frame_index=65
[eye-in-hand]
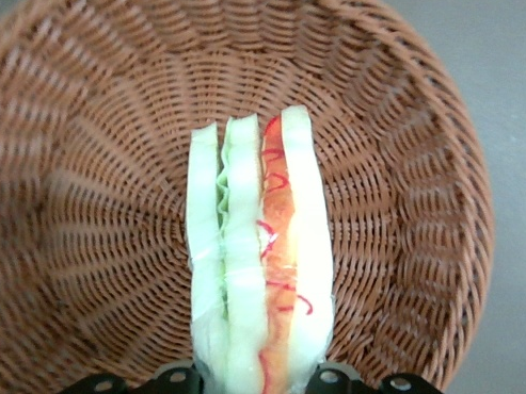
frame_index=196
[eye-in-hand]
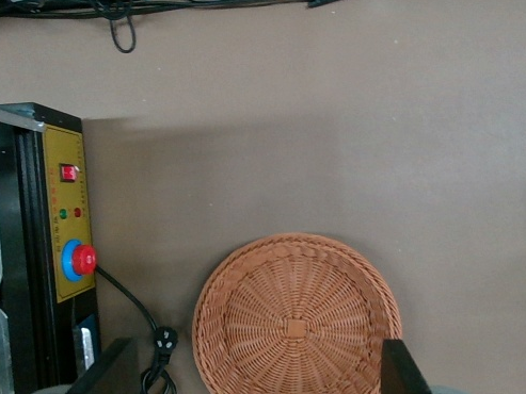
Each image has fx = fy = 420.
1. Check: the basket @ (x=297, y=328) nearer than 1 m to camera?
Yes
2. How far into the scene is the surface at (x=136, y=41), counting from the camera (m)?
Roughly 0.643 m
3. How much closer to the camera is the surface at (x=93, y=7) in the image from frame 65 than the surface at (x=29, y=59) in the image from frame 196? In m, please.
0.443 m
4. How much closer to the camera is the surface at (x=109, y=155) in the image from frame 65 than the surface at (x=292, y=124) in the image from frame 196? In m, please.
0.370 m
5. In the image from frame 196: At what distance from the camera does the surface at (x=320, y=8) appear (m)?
Roughly 0.616 m
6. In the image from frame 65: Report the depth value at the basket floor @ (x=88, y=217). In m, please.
Roughly 0.257 m
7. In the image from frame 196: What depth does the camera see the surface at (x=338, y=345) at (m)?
Roughly 0.603 m
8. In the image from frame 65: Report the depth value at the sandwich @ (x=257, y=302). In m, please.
Roughly 0.119 m
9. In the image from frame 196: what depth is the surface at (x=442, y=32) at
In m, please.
Roughly 0.599 m
